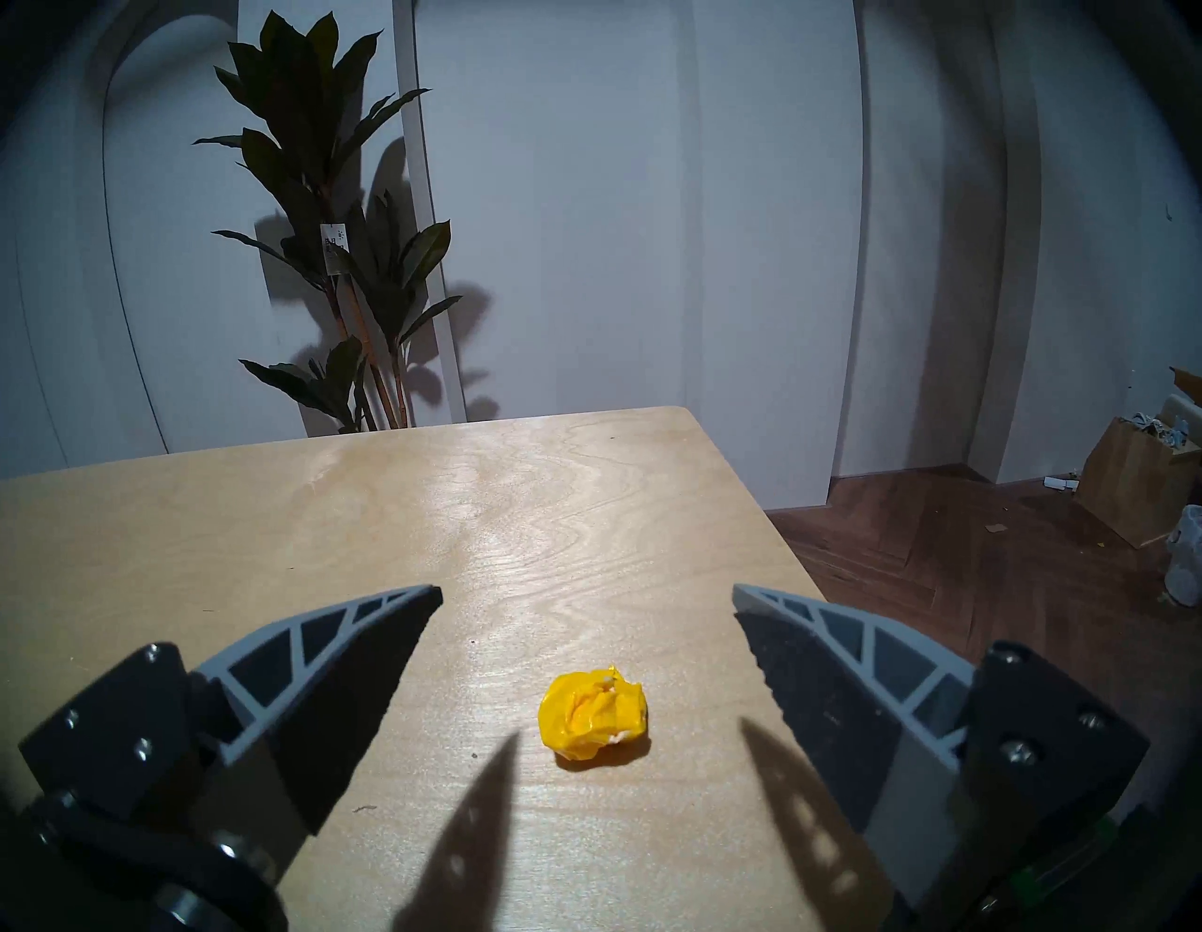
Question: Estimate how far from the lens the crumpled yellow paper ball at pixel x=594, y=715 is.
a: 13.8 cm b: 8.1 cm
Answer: a

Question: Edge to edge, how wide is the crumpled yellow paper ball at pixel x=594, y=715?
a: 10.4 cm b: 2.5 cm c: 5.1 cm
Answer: b

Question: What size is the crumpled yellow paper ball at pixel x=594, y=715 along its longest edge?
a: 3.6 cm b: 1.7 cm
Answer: a

